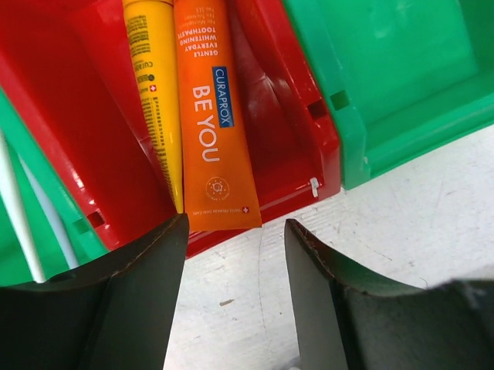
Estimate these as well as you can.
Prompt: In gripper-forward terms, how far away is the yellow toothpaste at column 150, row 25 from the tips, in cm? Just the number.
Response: 8.6

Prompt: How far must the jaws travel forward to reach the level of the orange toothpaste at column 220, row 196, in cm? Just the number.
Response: 2.4

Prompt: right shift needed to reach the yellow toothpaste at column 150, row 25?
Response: no

